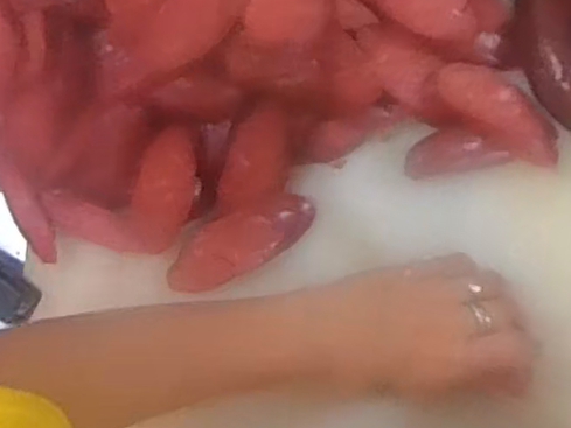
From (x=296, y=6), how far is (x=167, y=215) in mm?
157

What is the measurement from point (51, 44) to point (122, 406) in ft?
0.758

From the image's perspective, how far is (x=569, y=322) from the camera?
46.0 cm

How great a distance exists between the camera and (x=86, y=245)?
0.501m

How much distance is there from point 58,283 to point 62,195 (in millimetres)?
63

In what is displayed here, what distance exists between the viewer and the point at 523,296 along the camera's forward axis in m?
0.470

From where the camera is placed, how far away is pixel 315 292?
436 mm

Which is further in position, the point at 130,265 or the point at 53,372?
the point at 130,265

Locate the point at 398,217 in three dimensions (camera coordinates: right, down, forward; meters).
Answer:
(0.074, 0.002, 0.484)

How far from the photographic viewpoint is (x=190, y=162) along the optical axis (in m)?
0.472

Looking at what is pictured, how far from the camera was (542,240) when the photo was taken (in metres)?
0.465

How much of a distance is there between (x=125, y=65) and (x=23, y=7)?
81 mm

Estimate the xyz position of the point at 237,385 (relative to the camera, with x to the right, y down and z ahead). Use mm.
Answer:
(-26, 94, 406)

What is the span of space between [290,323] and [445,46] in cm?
19.5

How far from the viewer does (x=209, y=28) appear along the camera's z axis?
43.9cm

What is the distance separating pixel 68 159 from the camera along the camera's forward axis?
1.602 ft

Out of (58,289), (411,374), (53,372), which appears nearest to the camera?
(53,372)

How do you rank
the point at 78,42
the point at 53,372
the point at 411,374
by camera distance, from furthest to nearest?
the point at 78,42
the point at 411,374
the point at 53,372

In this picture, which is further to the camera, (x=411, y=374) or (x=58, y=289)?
(x=58, y=289)

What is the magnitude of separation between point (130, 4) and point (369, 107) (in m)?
0.162

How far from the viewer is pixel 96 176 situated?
0.483m

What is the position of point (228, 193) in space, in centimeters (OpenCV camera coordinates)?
(-3.7, -1.4, 47.8)

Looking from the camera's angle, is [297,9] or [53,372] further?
[297,9]
